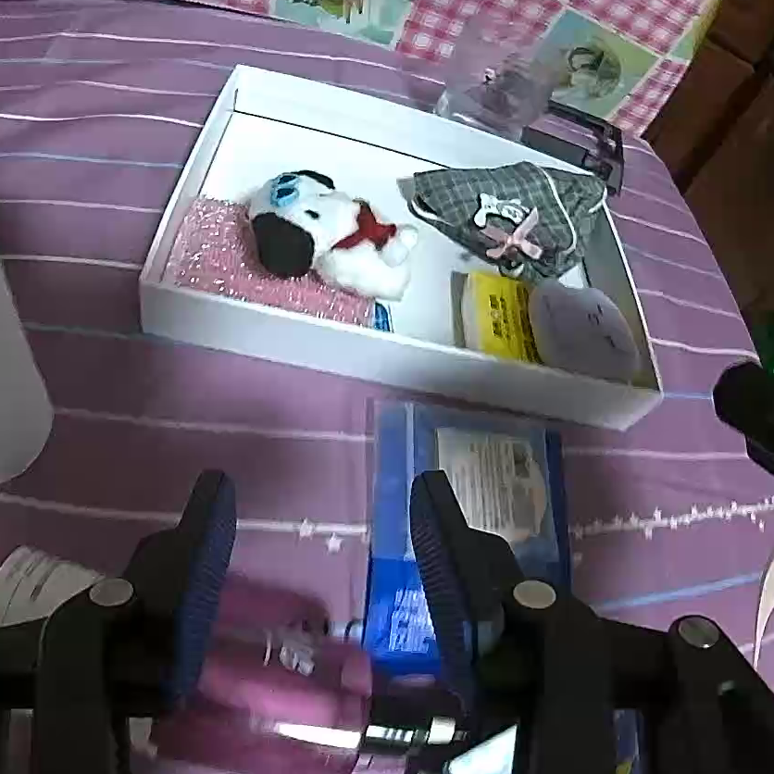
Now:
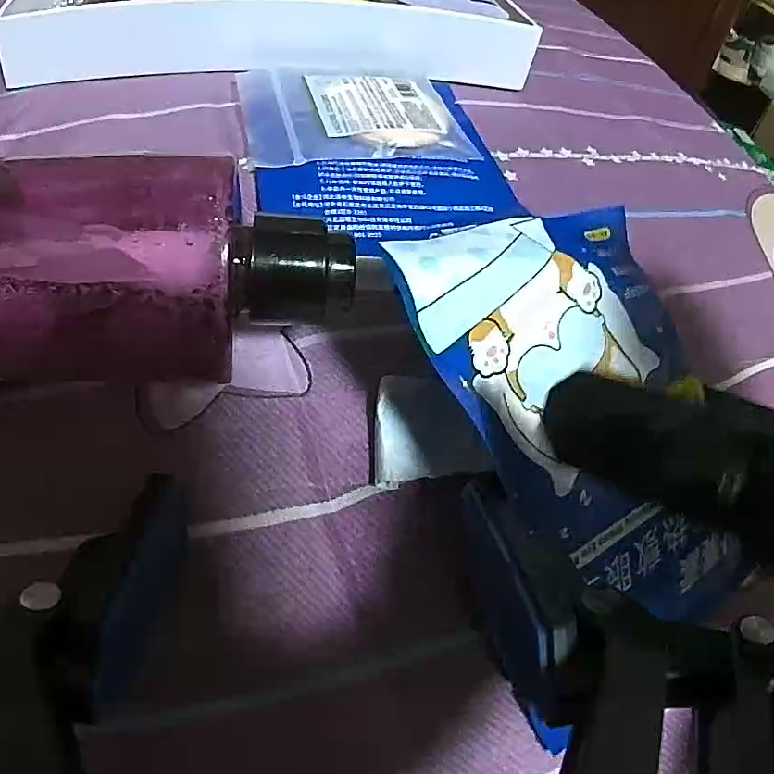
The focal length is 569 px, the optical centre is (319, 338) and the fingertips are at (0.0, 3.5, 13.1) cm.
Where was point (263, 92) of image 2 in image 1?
[396, 441]
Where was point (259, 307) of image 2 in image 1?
[360, 752]
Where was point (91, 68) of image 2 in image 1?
[233, 347]
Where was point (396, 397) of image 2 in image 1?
out of view
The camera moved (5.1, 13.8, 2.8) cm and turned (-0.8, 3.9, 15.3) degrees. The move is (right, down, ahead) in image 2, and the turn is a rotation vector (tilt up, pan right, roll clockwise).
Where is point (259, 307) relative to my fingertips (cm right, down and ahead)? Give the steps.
Same point in image 1: (360, 752)
Lens distortion: too large to triangulate
Depth by eye ≈ 12.8 cm
Right of the camera = (x - centre x) · depth / focal length = (259 - 319) · 12.8 / 569 = -1.3 cm
Down from the camera = (y - centre y) · depth / focal length = (307 - 338) · 12.8 / 569 = -0.7 cm
From the fingertips = (right, down, depth) - fingertips = (-1.3, -0.7, 12.8) - (0.0, 3.5, 13.1) = (-1.3, -4.2, -0.3) cm
Between the fingers? no
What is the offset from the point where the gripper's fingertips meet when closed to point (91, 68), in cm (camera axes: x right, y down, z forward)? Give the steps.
Same point in image 1: (233, 347)
Lens distortion: too large to triangulate
Depth by eye ≈ 22.7 cm
Right of the camera ≈ -10.6 cm
Down from the camera ≈ -12.5 cm
From the fingertips = (right, down, depth) - fingertips = (-10.6, -12.5, 22.7) - (0.0, 3.5, 13.1) = (-10.6, -16.0, 9.6) cm
Between the fingers? no
